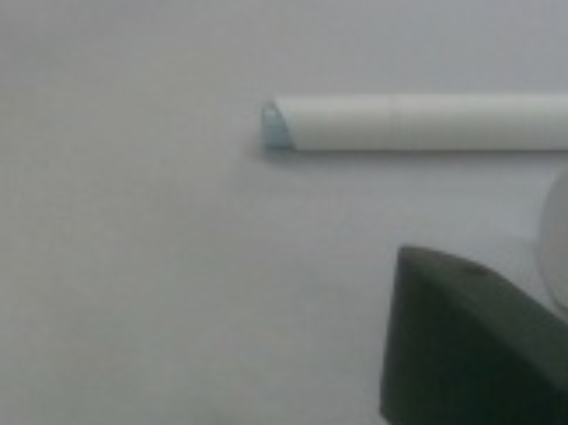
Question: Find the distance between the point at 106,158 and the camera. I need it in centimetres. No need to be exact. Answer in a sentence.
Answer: From the viewpoint of this photo, the point at 106,158 is 18 centimetres away.

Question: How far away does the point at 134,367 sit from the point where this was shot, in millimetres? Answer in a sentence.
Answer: The point at 134,367 sits 140 millimetres from the camera.

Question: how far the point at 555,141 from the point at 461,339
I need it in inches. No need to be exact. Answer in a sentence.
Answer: The segment joining the point at 555,141 and the point at 461,339 has a length of 4 inches.

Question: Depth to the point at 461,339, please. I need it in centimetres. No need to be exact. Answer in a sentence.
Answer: Seen from the camera, the point at 461,339 lies at a depth of 9 centimetres.

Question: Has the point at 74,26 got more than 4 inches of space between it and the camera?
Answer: yep

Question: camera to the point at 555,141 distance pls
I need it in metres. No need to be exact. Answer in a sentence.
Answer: The distance from the camera to the point at 555,141 is 0.19 metres.

